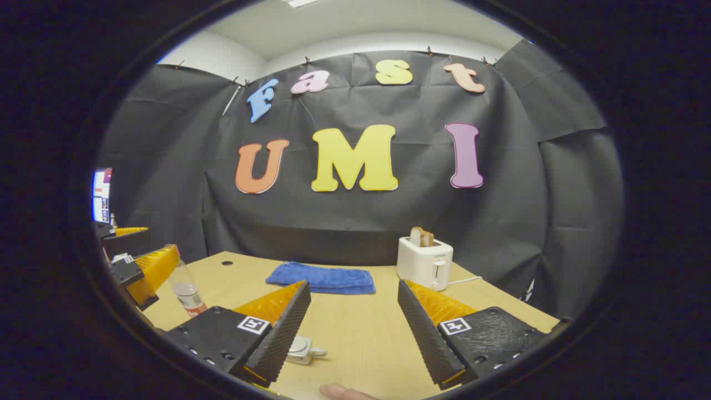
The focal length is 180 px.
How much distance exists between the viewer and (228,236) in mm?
759

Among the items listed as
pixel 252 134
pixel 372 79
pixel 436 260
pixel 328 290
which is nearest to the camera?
pixel 436 260

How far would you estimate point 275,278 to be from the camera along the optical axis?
49.6cm

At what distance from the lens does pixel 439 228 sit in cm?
63.3

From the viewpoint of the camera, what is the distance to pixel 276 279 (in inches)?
19.38

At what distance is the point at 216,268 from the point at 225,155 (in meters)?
0.69

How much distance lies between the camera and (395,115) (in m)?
0.67

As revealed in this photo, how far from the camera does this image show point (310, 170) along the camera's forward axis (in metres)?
0.71

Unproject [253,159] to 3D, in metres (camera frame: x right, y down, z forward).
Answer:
(-0.529, -0.251, 0.756)

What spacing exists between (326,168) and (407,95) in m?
0.55

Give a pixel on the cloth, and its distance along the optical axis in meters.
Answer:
[322,278], 0.535 meters

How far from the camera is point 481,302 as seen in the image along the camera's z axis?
0.33 metres

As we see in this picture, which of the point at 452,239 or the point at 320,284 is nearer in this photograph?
the point at 320,284

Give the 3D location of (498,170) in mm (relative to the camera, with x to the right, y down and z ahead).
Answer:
(567, -154, 545)

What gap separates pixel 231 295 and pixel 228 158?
80.8cm

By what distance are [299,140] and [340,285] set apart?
27.39 inches

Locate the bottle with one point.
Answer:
(186, 289)

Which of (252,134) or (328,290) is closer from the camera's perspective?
(328,290)

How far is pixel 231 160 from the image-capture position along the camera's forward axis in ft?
2.52
